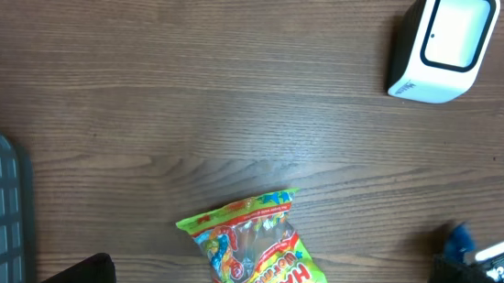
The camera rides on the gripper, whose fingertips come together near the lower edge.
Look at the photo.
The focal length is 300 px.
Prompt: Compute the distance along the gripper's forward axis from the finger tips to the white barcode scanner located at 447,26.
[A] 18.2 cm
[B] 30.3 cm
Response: [B] 30.3 cm

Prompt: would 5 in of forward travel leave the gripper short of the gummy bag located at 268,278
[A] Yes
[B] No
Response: [A] Yes

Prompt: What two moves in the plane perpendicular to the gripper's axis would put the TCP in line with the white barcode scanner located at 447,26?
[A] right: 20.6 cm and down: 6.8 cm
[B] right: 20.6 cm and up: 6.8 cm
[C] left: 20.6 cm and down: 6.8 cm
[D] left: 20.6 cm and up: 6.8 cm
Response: [B] right: 20.6 cm and up: 6.8 cm

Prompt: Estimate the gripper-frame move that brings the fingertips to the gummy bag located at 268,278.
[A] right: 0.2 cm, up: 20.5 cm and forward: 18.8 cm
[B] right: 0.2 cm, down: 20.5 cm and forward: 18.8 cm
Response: [B] right: 0.2 cm, down: 20.5 cm and forward: 18.8 cm

